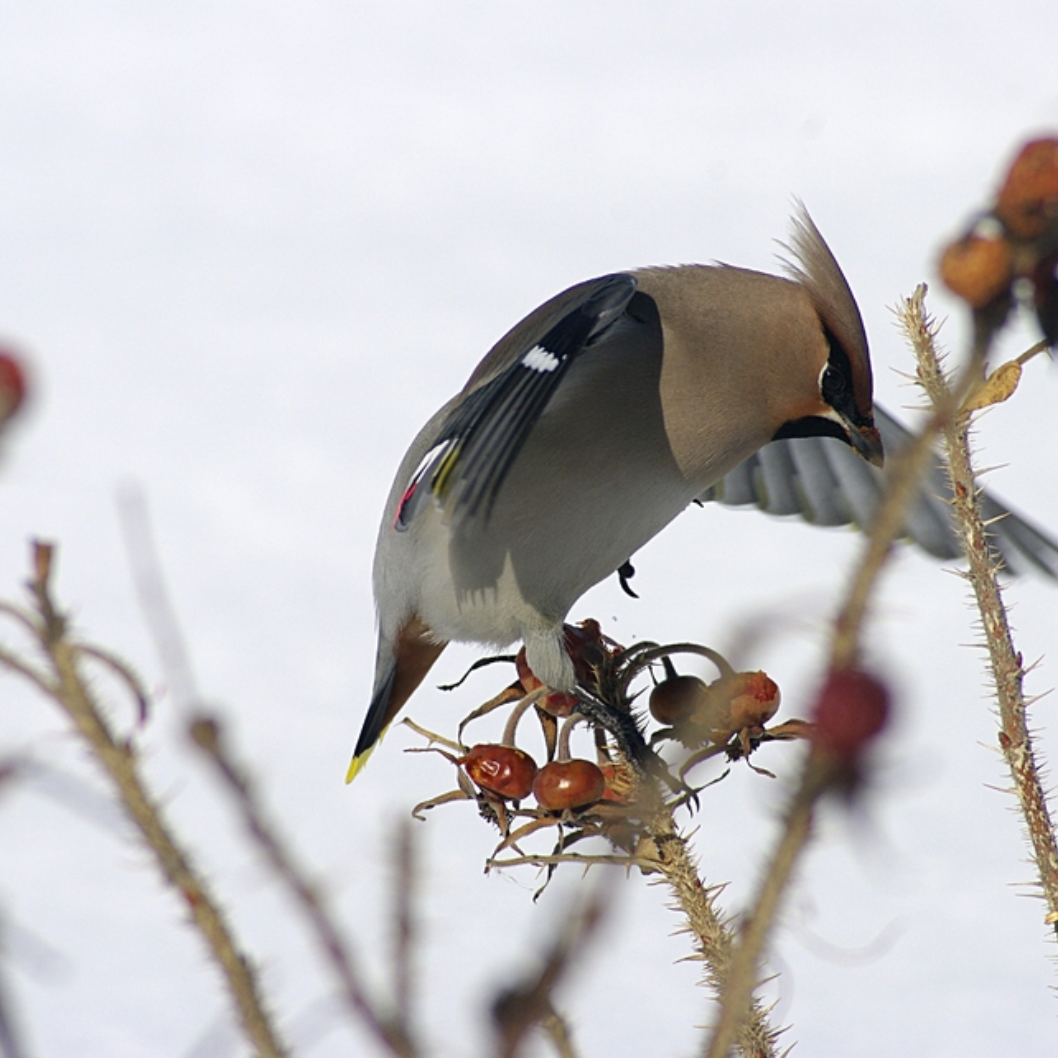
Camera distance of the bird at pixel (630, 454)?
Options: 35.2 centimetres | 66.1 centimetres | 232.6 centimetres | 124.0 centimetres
66.1 centimetres
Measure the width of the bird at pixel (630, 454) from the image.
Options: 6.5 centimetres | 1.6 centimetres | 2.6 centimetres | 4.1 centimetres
6.5 centimetres
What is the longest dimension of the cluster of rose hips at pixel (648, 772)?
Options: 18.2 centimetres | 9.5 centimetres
9.5 centimetres
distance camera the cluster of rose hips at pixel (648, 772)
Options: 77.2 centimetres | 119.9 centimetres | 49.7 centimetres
49.7 centimetres
